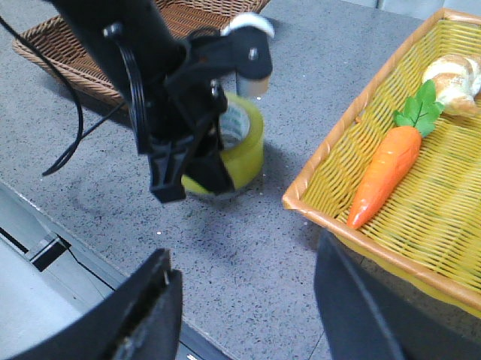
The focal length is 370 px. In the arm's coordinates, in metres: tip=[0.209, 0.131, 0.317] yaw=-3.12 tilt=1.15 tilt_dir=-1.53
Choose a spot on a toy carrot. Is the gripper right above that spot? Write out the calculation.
Toy carrot: at (396, 154)
Where the gripper would land: below the picture
Error right in the picture: about 0.148 m
Error up in the picture: about 0.215 m
Picture right, in the arm's axes = (cos(yaw), sin(yaw)) = (cos(-3.12), sin(-3.12)) = (-1.000, -0.022)
Picture up, in the arm's axes = (-sin(yaw), cos(yaw)) = (0.022, -1.000)
Move = error right * picture right + error up * picture up = 0.148 * (-1.000, -0.022) + 0.215 * (0.022, -1.000) = (-0.143, -0.218) m
New position = tip + move = (0.209, 0.131) + (-0.143, -0.218) = (0.066, -0.087) m
Length of the move = sqrt((-0.143)^2 + (-0.218)^2) = 0.261 m
Lined up (within 0.02 m)? 0.261 >= 0.02, so no
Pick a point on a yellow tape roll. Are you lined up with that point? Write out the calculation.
Yellow tape roll: at (241, 123)
Where the gripper would land: below the picture
Error right in the picture: about -0.006 m
Error up in the picture: about 0.237 m
Picture right, in the arm's axes = (cos(yaw), sin(yaw)) = (cos(-3.12), sin(-3.12)) = (-1.000, -0.022)
Picture up, in the arm's axes = (-sin(yaw), cos(yaw)) = (0.022, -1.000)
Move = error right * picture right + error up * picture up = -0.006 * (-1.000, -0.022) + 0.237 * (0.022, -1.000) = (0.011, -0.237) m
New position = tip + move = (0.209, 0.131) + (0.011, -0.237) = (0.220, -0.106) m
Length of the move = sqrt(0.011^2 + (-0.237)^2) = 0.237 m
Lined up (within 0.02 m)? 0.237 >= 0.02, so no
